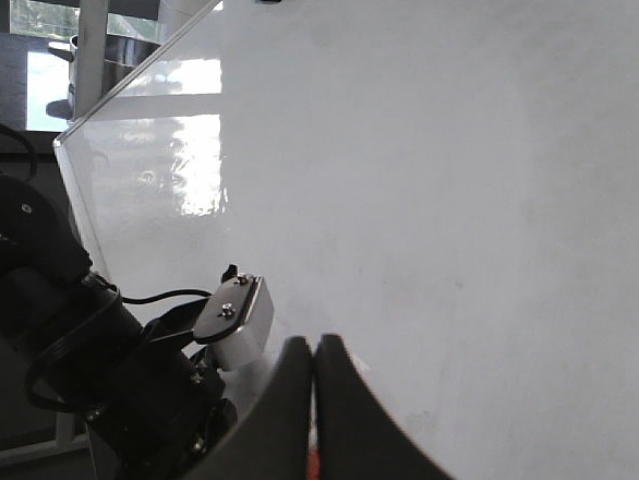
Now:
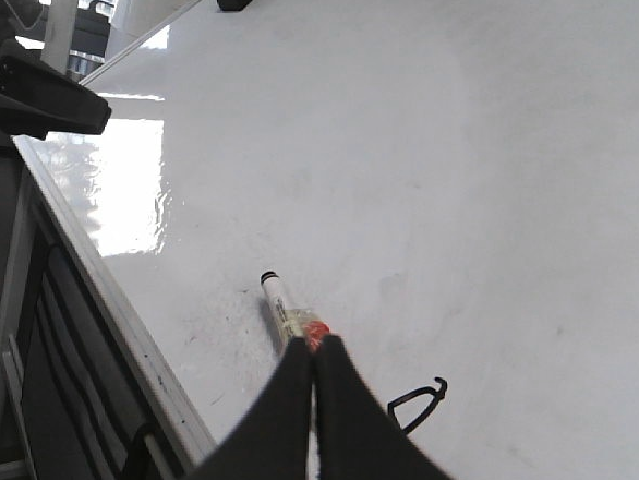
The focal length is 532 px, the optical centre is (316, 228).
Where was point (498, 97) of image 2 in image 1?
[573, 164]
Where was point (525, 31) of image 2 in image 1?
[616, 61]
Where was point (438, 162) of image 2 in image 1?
[488, 252]
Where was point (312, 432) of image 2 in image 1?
on the gripper
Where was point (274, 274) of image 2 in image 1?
hidden
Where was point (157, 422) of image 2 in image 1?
out of view
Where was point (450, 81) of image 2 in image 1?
[512, 130]
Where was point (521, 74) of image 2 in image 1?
[606, 131]
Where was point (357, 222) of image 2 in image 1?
[384, 322]
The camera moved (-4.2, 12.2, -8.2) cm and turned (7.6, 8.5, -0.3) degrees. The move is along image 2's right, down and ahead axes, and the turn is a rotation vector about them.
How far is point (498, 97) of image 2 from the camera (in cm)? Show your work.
Same point in image 1: (573, 164)
Lens distortion: small
With the camera's turn undone = (573, 164) rotated by (-7.6, -8.5, 0.3) degrees = (480, 238)
Disparity in y = 238 - 97 = 141 px
Pixels from centre = 238 - 228 = 10 px
Depth = (focal length * move down - pixels from centre * move ahead) / disparity = (532 * 12.2 - 10 * (-8.2)) / 141 = (6490.4 - (-82)) / 141 = 6572.4 / 141 = 46.6 cm
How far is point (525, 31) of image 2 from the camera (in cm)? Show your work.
Same point in image 1: (616, 61)
Lens distortion: small
With the camera's turn undone = (616, 61) rotated by (-7.6, -8.5, 0.3) degrees = (513, 145)
Disparity in y = 145 - 31 = 114 px
Pixels from centre = 145 - 228 = -83 px
Depth = (focal length * move down - pixels from centre * move ahead) / disparity = (532 * 12.2 - (-83) * (-8.2)) / 114 = (6490.4 - 680.6) / 114 = 5809.8 / 114 = 51.0 cm
